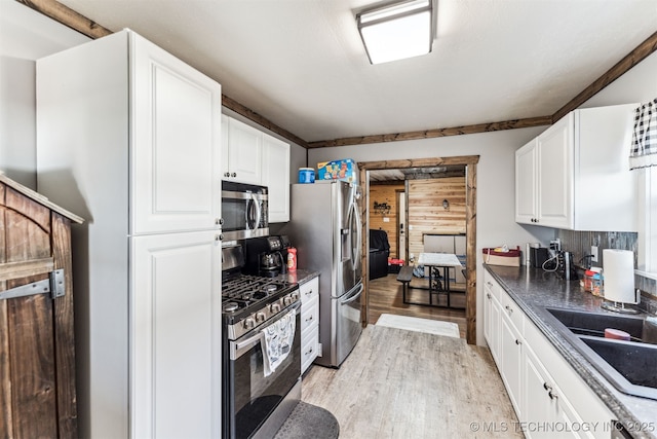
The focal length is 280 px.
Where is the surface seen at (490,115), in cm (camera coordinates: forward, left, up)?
(288, -168, 108)

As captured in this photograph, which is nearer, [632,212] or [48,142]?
[48,142]

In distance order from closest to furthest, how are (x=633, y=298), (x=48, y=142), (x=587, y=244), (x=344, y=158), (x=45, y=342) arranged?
1. (x=45, y=342)
2. (x=48, y=142)
3. (x=633, y=298)
4. (x=587, y=244)
5. (x=344, y=158)

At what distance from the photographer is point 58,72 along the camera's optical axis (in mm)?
1188

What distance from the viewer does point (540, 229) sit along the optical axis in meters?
3.03

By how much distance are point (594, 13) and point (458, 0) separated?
0.75 m

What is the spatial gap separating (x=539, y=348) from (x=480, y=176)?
7.20ft

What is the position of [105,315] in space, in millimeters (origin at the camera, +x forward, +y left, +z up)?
(1110, 895, -383)

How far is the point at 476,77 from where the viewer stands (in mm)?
2078

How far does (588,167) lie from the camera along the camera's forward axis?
1845 millimetres

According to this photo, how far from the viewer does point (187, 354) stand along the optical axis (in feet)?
4.26

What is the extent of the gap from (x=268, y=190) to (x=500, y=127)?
2647mm

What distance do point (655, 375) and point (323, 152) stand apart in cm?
349

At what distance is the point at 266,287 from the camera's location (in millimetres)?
2059

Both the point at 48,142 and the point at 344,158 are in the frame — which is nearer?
the point at 48,142

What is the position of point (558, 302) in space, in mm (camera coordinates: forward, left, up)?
(1786, -1485, -536)

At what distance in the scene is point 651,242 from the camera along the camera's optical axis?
64.1 inches

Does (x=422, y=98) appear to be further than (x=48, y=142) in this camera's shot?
Yes

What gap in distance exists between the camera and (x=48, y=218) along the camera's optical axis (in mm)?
1014

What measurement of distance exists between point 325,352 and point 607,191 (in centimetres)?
256

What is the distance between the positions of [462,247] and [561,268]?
3.84m

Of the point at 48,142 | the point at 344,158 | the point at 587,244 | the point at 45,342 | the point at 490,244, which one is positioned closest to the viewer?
the point at 45,342

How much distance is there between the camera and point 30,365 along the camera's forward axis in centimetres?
96
